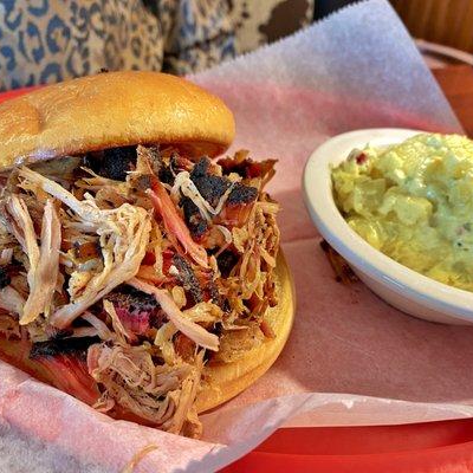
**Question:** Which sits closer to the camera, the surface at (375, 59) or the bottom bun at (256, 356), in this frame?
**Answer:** The bottom bun at (256, 356)

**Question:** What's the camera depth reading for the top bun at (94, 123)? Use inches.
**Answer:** 13.7 in

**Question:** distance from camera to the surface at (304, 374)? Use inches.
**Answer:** 15.2 in

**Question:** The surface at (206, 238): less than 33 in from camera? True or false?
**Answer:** True

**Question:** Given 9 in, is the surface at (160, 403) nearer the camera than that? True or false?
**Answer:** False

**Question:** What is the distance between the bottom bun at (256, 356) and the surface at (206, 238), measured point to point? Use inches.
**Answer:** 2.0 in

